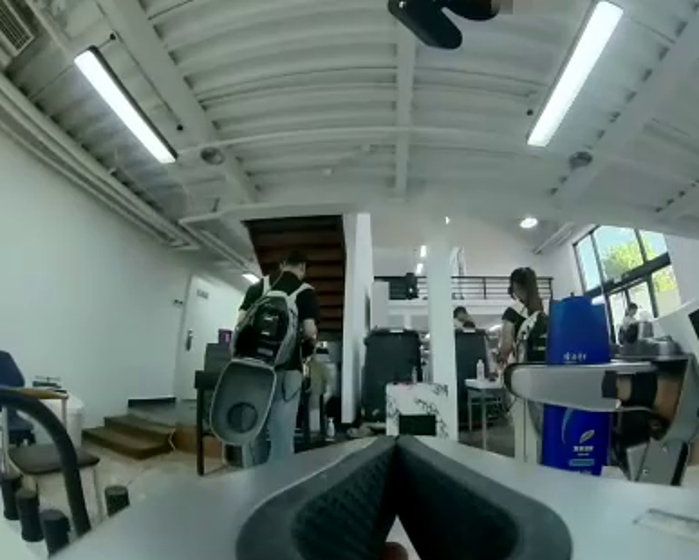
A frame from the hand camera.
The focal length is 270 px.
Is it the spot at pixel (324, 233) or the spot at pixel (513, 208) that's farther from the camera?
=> Looking at the spot at pixel (324, 233) and the spot at pixel (513, 208), the one further back is the spot at pixel (324, 233).
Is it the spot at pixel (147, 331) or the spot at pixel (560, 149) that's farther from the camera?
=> Looking at the spot at pixel (147, 331) and the spot at pixel (560, 149), the one further back is the spot at pixel (147, 331).
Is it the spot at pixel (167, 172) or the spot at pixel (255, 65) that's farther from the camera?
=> Looking at the spot at pixel (167, 172) and the spot at pixel (255, 65), the one further back is the spot at pixel (167, 172).
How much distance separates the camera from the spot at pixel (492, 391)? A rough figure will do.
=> As far as I can tell, the spot at pixel (492, 391) is 1.9 m from the camera.
